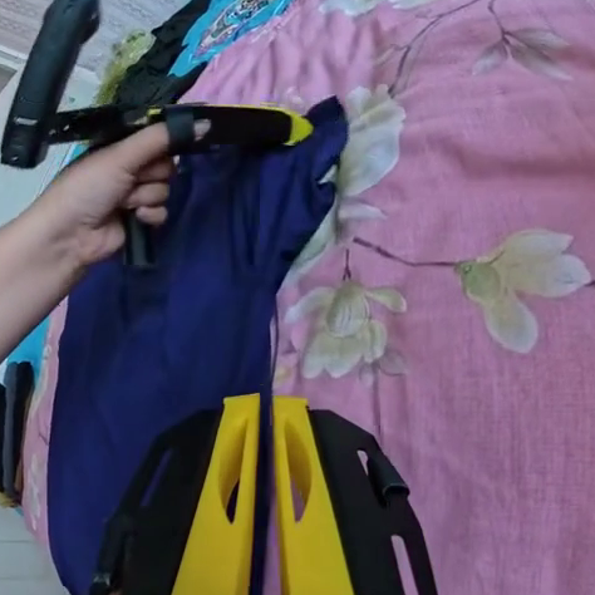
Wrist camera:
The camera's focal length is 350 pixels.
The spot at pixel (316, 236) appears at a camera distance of 23.4 cm.
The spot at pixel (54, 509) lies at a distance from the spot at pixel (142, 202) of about 44.5 cm.
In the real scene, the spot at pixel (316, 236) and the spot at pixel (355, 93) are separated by 13.0 cm, point to point.
